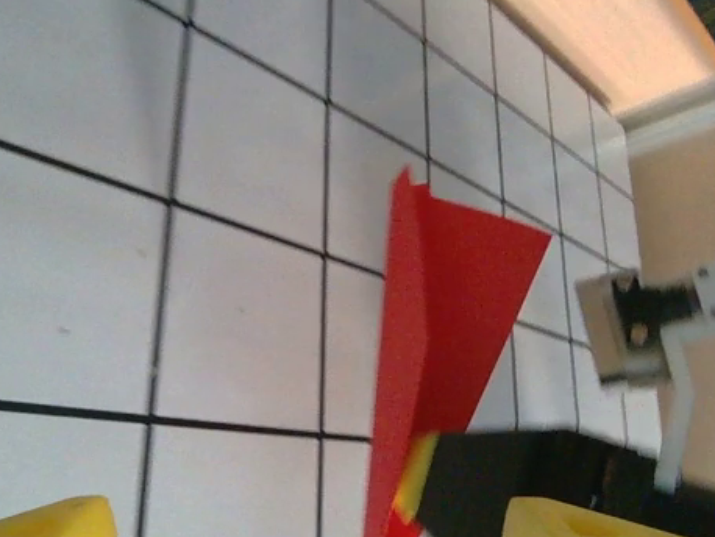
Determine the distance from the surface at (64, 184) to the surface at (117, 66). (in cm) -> 7 cm
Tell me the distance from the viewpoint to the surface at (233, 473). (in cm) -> 27 cm
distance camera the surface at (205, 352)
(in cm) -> 28 cm
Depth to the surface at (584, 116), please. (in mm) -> 703 mm
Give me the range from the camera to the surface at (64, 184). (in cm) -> 25 cm
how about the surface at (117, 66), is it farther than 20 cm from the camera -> Yes
